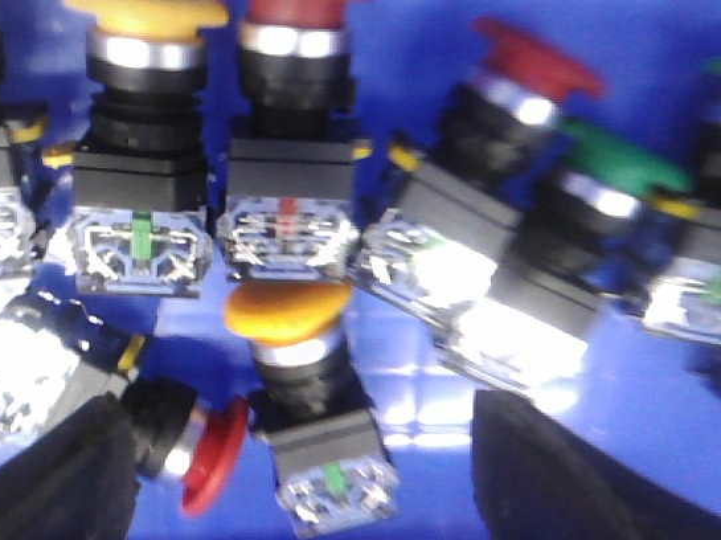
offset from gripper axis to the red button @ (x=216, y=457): left: 2.2 centimetres, then down: 3.7 centimetres
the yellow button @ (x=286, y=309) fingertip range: 5.9 centimetres
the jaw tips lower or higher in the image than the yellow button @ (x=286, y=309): lower
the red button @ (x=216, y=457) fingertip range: 7.3 centimetres
